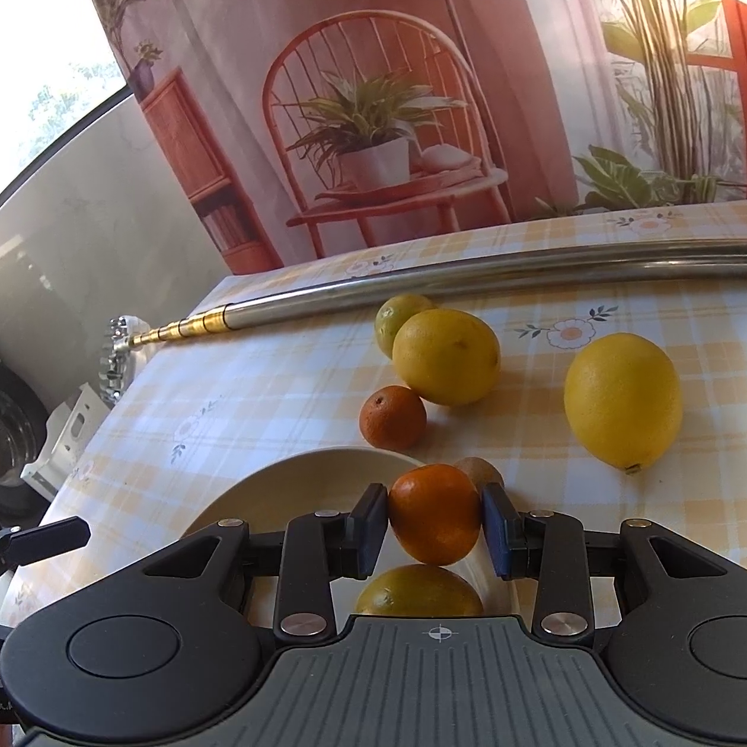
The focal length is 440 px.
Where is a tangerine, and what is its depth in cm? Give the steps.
Pixel: (433, 501)
Endpoints: (434, 464), (434, 564)
Size in the image = 564 - 464 = 100 px
True size ≈ 3.1 cm
Distance = focal length · true size / size in the image = 440 · 3.1 / 100 = 13.6 cm
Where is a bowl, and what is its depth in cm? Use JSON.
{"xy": [331, 478], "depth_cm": 22.6}
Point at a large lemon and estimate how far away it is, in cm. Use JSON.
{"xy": [621, 386], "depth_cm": 16.7}
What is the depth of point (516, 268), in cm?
30.7
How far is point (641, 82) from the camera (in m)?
0.46
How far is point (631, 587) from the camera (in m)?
0.07
